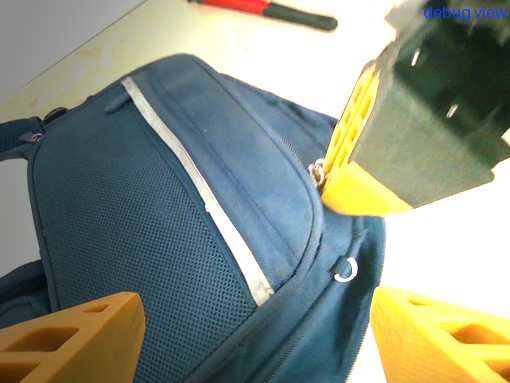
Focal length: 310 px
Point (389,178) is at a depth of 12.6 centimetres.
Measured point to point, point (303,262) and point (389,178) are 5.4 centimetres apart.
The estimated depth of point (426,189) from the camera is 12.6 centimetres.
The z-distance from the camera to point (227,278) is 15.3 centimetres.
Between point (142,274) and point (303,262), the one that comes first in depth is point (303,262).
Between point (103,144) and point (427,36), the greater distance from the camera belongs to point (103,144).
